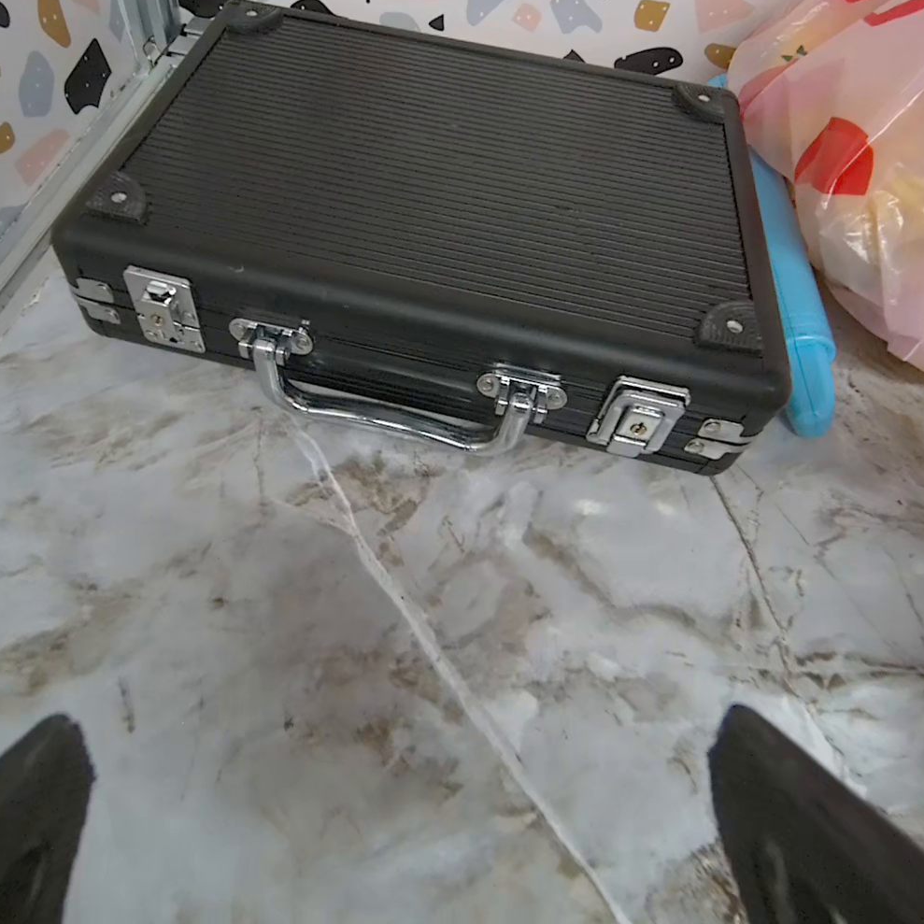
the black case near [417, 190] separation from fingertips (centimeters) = 21.8
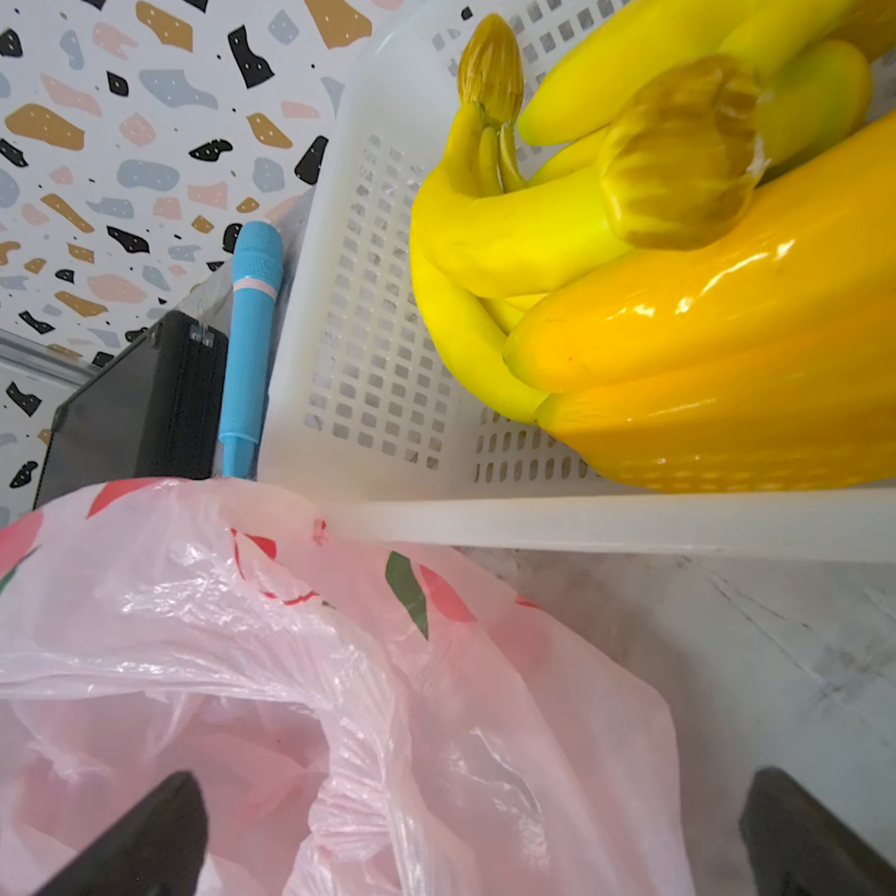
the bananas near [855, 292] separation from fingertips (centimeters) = 14.3
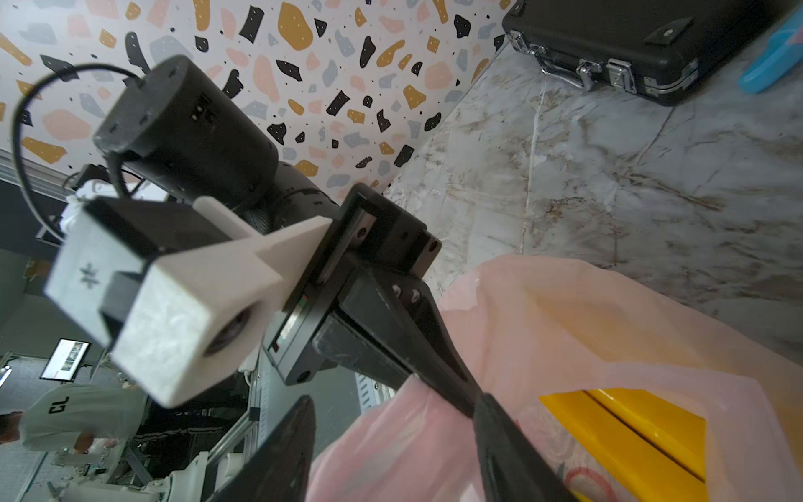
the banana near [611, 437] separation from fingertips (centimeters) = 21.8
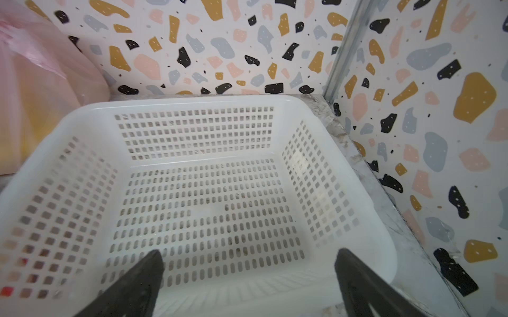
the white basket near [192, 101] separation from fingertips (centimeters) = 24.0
